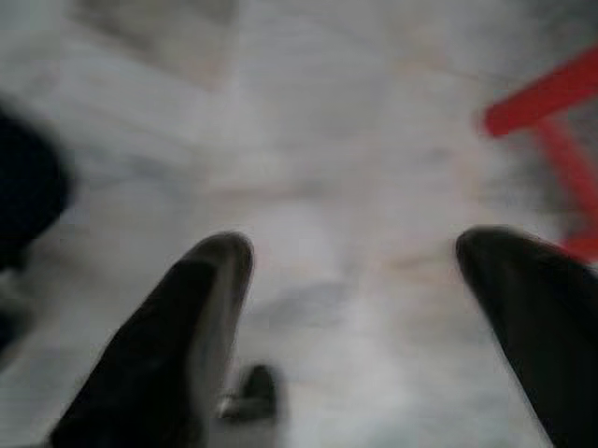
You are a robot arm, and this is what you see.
What's the camera's distance to point (76, 31)? [inches] Reply in plain English. Depth: 28.8 in.
In three-dimensional space, how far apart are point (263, 326) and point (433, 136)? [inches] Reply in plain English. roughly 18.5 in
What's the distance to point (357, 103) from the camera position? [inches] Reply in plain English. That's 28.1 in.
What's the camera-distance offset of point (433, 136) beyond point (308, 289)? [inches] Reply in plain English. Around 3.7 in, I think.
Seen from the camera, which is farther off, point (263, 326) or point (97, 47)? Reply in plain English. Point (97, 47) is deeper.
